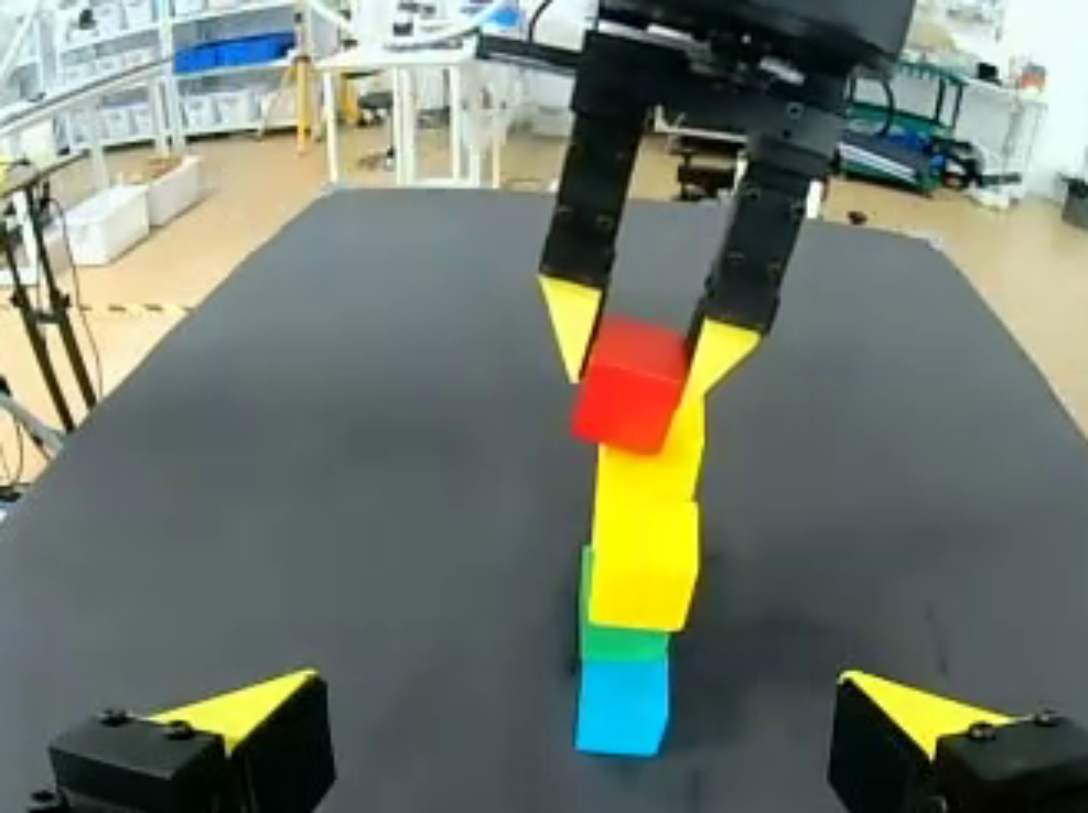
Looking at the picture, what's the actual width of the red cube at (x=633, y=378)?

3.2 centimetres

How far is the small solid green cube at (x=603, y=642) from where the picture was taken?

23.0 centimetres

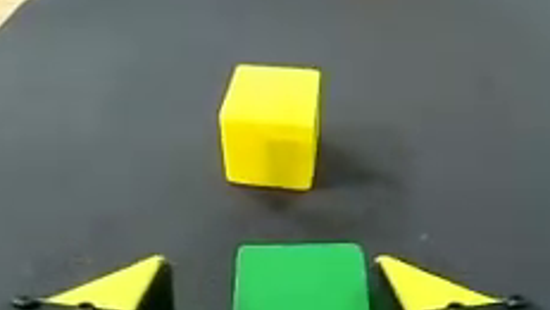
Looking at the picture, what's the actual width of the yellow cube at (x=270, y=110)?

3.1 centimetres

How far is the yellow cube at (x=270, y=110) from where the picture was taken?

15.7 centimetres

